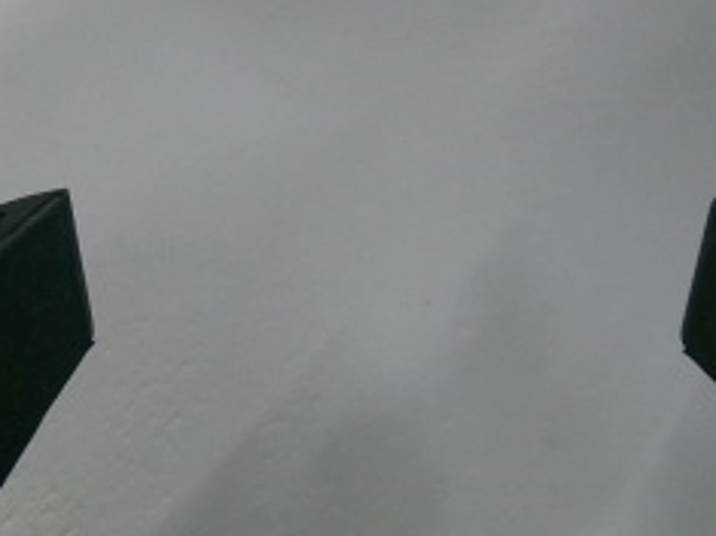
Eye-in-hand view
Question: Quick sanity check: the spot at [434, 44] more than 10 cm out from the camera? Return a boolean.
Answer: true

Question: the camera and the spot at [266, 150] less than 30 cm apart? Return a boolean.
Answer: true

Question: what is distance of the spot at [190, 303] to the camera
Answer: about 15.9 cm

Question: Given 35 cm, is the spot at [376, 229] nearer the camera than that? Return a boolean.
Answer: true

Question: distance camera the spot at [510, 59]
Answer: about 20.1 cm

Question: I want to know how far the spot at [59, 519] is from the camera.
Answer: about 13.3 cm

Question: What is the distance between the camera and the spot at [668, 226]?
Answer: about 16.6 cm

